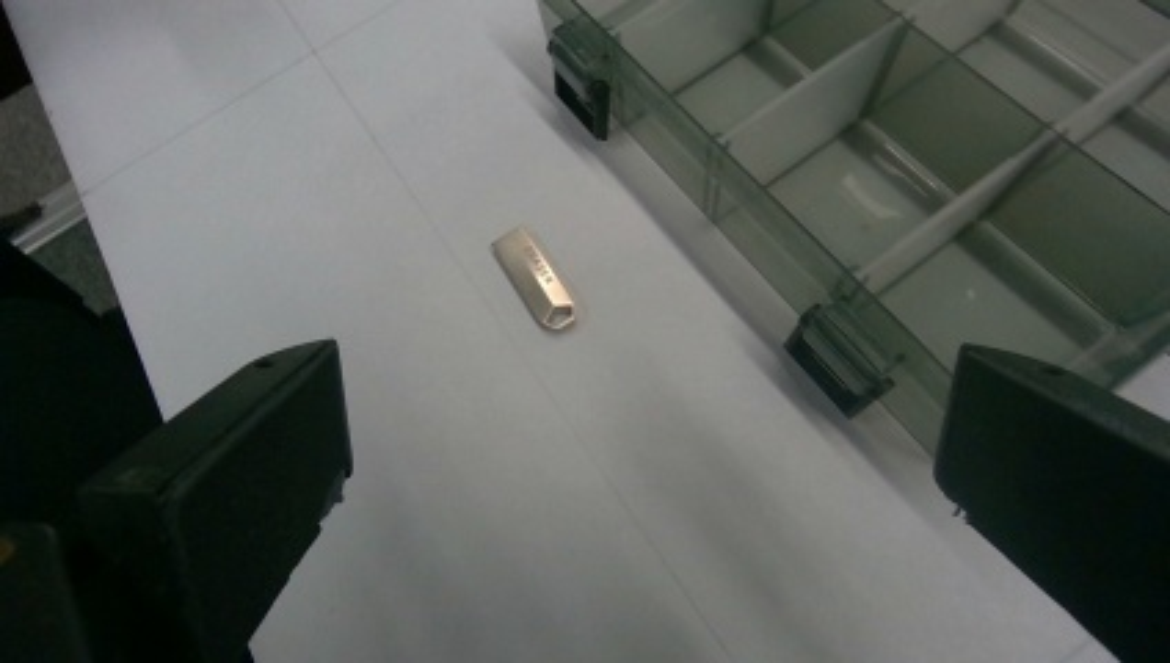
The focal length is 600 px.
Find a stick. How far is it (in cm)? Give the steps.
Location: (536, 280)
Opposite edges: (506, 233), (564, 327)
Span in pixels = √((564 − 506)² + (327 − 233)²) = 110 px
Physical span ≈ 3.7 cm
Depth = focal length × physical span / span in pixels = 600 × 3.7 / 110 = 20.2 cm
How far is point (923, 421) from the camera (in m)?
0.146
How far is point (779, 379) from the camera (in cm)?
17.0
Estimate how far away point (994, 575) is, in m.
0.147
